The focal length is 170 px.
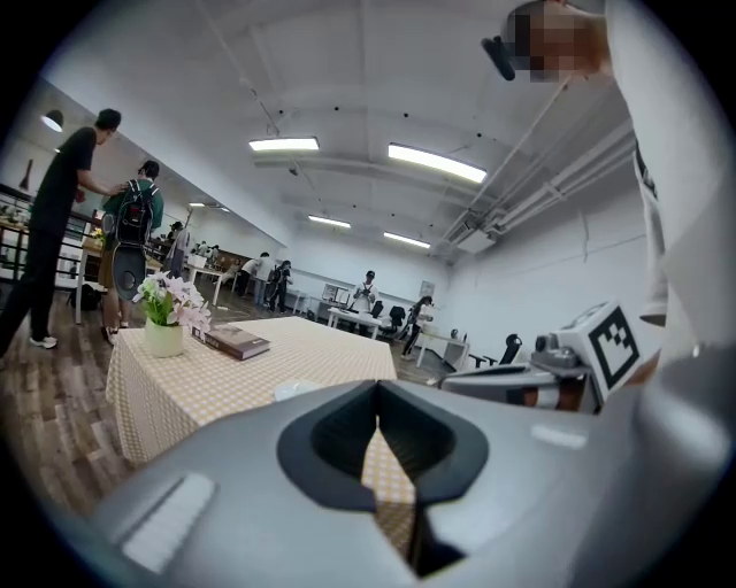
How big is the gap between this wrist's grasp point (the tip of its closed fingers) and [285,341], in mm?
756

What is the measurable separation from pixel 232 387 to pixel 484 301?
13.140ft

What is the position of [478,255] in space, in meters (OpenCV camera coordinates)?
(2.718, -0.971, 3.980)

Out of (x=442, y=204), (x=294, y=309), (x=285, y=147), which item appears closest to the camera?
(x=285, y=147)

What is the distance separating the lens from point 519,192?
7.080ft

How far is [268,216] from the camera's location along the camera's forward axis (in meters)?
4.186

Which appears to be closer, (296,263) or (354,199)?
(354,199)

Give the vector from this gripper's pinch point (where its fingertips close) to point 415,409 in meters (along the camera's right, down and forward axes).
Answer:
(0.014, 0.006, -0.033)

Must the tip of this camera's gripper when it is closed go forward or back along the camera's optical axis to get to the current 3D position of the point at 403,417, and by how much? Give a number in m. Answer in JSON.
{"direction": "back", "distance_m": 0.027}

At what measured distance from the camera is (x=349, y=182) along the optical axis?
11.303ft

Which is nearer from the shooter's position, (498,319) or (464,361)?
(498,319)

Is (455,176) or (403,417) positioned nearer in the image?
(403,417)

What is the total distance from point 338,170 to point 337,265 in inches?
116.50

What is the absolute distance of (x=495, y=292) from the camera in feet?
9.811

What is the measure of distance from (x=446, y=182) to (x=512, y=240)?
167.2 centimetres

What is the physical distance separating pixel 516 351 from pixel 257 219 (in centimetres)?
589.2

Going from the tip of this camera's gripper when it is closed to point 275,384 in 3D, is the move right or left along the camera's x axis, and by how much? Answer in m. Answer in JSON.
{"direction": "left", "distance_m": 0.255}

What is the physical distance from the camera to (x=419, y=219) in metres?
4.145

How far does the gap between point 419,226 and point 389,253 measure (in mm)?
1371

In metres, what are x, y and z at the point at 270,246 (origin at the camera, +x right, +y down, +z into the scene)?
(-3.401, -1.588, 5.255)

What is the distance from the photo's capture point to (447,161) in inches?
63.77

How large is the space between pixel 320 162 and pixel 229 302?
3846mm

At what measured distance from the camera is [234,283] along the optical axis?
481.6cm

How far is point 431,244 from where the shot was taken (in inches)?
195.37

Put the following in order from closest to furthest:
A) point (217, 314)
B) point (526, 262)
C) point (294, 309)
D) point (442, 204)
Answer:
point (526, 262) → point (217, 314) → point (442, 204) → point (294, 309)

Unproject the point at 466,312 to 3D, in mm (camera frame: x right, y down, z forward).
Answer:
(2282, 474, 3909)

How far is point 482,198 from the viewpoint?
2.660m
